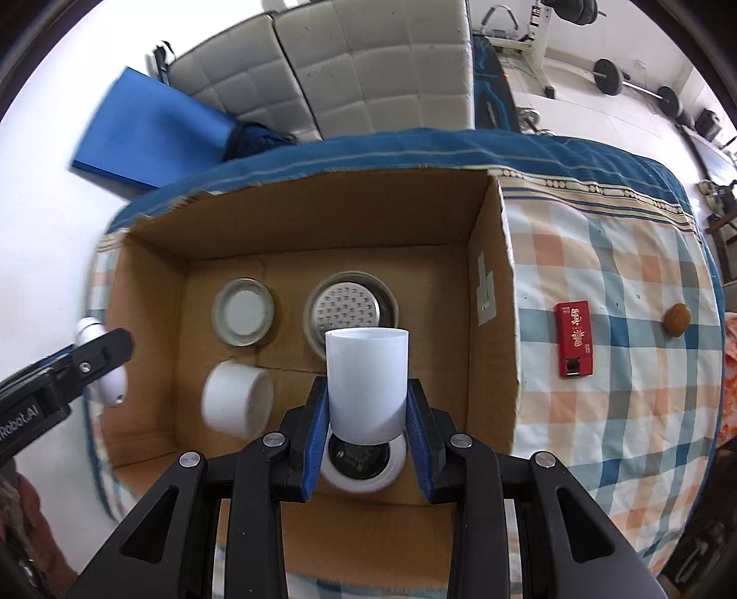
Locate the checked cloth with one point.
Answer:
(621, 377)

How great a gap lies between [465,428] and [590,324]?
150mm

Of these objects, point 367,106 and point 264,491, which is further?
point 367,106

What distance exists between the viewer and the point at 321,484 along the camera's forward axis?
0.732 ft

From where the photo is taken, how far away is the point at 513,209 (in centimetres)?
22.6

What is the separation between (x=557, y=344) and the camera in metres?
0.205

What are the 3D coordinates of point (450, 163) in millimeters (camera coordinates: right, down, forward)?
(86, -148, 244)

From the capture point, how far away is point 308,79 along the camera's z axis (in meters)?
0.445

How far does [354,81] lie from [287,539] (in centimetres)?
73.1

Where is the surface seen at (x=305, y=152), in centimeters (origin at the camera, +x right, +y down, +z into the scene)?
(-6.8, -18.6, 28.8)

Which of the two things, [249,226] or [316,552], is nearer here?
[316,552]

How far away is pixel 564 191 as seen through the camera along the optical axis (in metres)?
0.213

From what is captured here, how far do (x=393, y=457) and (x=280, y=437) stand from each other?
13.8 centimetres

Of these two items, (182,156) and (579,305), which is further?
(182,156)

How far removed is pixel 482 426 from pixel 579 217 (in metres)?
0.221

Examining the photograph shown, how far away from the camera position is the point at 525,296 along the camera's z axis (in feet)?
0.716

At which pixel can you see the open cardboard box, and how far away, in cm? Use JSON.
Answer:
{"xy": [493, 257], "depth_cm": 15.2}

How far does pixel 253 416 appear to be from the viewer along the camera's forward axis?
0.666 ft

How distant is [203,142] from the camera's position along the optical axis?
564mm
